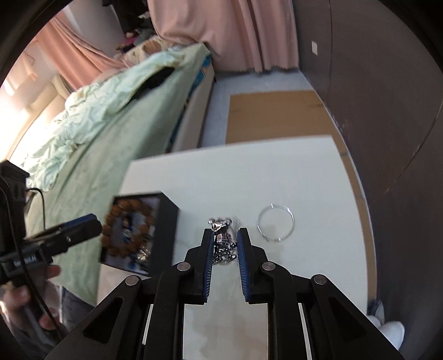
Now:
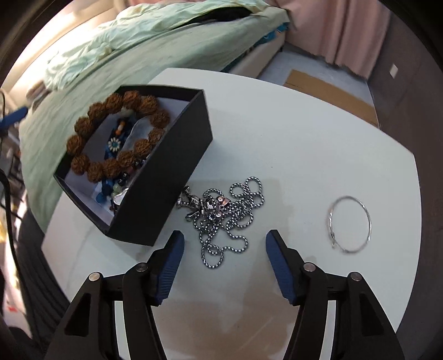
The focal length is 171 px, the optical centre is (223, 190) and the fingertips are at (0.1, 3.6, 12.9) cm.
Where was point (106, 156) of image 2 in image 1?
[125, 241]
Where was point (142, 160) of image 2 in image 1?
[146, 236]
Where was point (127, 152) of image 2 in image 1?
[137, 234]
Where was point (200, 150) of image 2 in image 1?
[174, 220]
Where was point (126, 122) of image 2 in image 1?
[128, 218]
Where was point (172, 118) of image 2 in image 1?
[153, 207]
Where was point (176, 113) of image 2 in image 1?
[154, 204]
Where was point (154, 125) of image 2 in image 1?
[144, 215]
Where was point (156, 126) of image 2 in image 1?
[146, 215]
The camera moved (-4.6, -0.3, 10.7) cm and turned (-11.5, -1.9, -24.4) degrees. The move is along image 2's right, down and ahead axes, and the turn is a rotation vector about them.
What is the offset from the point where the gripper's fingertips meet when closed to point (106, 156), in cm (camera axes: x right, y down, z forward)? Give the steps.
Same point in image 1: (125, 241)
Lens distortion: too large to triangulate
Estimated depth ~ 13.6 cm
Right of the camera ~ -11.4 cm
Down from the camera ~ -3.4 cm
From the fingertips = (right, down, depth) - fingertips = (-11.4, -3.4, 13.6) - (0.1, 3.6, 12.9) = (-11.5, -7.0, 0.7) cm
If I closed now, would that point be between the fingertips? no
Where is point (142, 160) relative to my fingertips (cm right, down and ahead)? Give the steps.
Same point in image 1: (146, 236)
Lens distortion: too large to triangulate
Estimated depth ~ 13.8 cm
Right of the camera ~ -7.2 cm
Down from the camera ~ -2.7 cm
From the fingertips = (right, down, depth) - fingertips = (-7.2, -2.7, 13.8) - (0.1, 3.6, 12.9) = (-7.3, -6.3, 0.9) cm
If I closed now, would that point be between the fingertips? no
